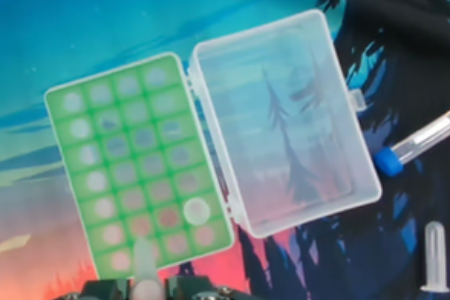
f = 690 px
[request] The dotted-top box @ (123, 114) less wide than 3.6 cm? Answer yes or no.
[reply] no
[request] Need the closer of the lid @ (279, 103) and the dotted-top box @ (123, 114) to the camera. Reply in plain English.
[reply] Between the lid @ (279, 103) and the dotted-top box @ (123, 114), the one closer to the camera is the dotted-top box.
